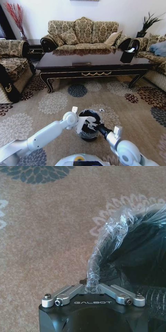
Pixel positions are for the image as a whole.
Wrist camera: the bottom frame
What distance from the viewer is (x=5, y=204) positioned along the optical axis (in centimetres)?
50.9

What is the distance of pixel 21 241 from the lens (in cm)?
45.4

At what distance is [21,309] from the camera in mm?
372

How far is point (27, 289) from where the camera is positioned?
394mm

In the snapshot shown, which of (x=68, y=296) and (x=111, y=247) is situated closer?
(x=68, y=296)

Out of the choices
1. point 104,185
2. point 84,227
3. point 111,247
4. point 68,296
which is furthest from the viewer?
point 104,185

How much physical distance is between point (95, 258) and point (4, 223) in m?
0.44

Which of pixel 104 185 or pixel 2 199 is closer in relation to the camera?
pixel 2 199

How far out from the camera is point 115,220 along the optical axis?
0.18m

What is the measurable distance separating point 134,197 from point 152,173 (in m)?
0.21

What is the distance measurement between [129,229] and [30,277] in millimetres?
338

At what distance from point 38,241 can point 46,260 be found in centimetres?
7.3

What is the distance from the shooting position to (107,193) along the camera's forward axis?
1.930 ft

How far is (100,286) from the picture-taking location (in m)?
0.16

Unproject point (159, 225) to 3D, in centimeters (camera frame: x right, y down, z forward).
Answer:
(10.8, -3.4, 19.4)

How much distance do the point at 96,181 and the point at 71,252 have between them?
1.182 ft

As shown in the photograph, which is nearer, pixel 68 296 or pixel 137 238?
pixel 68 296

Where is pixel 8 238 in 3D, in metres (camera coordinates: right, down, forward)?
(-0.251, -0.035, 0.454)

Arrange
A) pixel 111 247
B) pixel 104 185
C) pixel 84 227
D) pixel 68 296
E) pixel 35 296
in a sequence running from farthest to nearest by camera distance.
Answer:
pixel 104 185, pixel 84 227, pixel 35 296, pixel 111 247, pixel 68 296

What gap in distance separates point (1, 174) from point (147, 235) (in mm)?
643

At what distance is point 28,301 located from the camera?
38.3 cm

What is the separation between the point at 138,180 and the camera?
0.65m

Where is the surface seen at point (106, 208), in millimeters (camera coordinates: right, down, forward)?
(94, -166, 554)
